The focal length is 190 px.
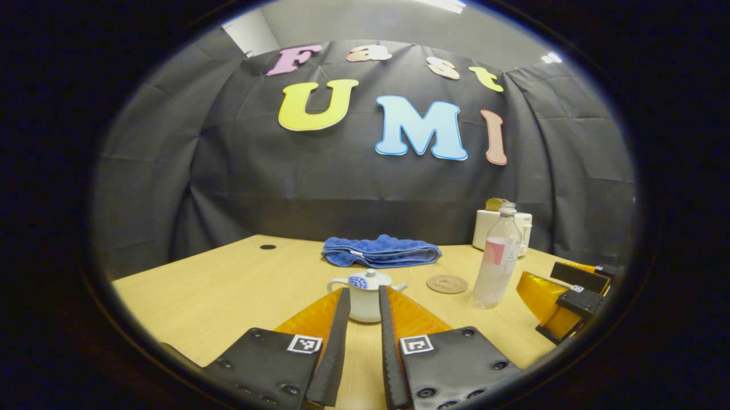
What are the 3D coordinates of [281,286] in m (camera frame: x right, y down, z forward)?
(-0.172, 0.177, 0.315)

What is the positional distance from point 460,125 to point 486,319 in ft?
2.532

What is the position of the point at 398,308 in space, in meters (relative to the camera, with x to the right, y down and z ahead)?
(0.021, 0.074, 0.102)

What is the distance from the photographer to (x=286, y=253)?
0.524m

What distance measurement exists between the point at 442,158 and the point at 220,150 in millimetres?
954

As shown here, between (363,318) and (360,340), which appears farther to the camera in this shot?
(363,318)

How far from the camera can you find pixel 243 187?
63.5 centimetres

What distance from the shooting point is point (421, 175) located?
64.7 cm

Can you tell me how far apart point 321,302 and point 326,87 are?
0.879m

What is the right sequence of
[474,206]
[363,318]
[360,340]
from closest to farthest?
1. [360,340]
2. [363,318]
3. [474,206]

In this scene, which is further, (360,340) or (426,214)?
(426,214)

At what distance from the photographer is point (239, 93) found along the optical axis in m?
0.578

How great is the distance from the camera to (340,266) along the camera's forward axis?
460 millimetres

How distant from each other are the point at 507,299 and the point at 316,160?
29.54 inches

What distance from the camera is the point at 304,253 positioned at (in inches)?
21.75

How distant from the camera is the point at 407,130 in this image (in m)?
0.637

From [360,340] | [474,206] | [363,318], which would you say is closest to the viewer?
[360,340]

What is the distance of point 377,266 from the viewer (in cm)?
46.2

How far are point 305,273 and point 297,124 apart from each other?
617 mm

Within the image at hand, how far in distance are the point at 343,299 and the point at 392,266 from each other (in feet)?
1.219

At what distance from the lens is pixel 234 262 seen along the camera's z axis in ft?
1.255

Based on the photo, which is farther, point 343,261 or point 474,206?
point 474,206

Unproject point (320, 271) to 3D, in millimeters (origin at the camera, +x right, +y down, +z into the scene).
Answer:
(-110, 173, 415)
